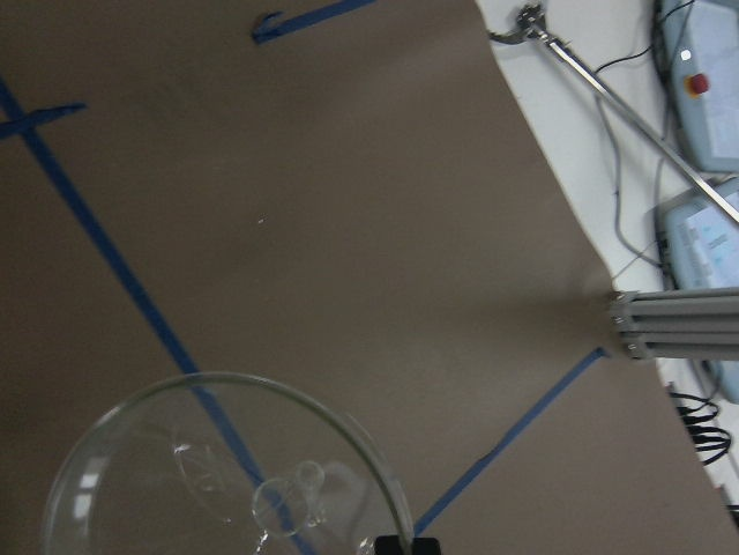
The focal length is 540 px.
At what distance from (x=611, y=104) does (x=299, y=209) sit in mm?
531

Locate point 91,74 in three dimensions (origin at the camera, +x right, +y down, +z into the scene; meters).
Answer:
(-0.187, -0.138, 0.360)

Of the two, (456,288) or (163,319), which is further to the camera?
(456,288)

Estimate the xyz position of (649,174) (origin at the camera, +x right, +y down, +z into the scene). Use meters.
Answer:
(0.405, -0.153, 0.775)

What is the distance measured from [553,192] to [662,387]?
27.1 cm

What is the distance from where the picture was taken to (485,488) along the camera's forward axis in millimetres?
492

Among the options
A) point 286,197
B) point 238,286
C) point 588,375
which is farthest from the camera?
point 588,375

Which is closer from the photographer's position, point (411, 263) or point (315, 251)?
point (315, 251)

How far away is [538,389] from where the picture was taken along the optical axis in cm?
53.7

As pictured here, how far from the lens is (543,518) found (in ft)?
1.713

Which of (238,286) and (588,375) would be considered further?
(588,375)

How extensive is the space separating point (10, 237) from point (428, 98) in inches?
14.11

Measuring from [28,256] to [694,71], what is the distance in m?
0.908

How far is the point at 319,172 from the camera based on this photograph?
0.441 m

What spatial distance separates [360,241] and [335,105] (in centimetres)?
11.6

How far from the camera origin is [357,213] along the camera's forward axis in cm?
45.5

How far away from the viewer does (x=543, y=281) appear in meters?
0.557

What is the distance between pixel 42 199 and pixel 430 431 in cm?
34.5

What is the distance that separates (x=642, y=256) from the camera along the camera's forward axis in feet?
2.464

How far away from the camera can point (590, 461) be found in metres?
0.560

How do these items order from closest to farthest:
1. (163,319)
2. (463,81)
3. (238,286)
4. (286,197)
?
(163,319)
(238,286)
(286,197)
(463,81)

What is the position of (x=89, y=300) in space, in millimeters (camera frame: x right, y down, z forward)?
(-182, 13, 348)

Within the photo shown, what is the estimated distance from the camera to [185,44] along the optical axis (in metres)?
0.394
